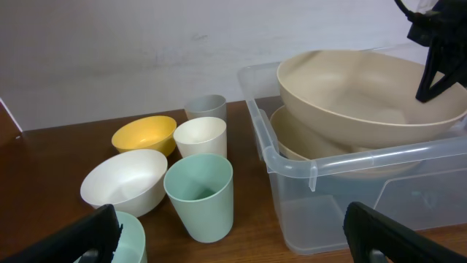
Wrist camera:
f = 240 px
Find the displacement vector from the gripper fingertips to the green cup, in cm, with components along the camera axes, x right, y down, z forward.
[-4.4, 2.6, 19.9]

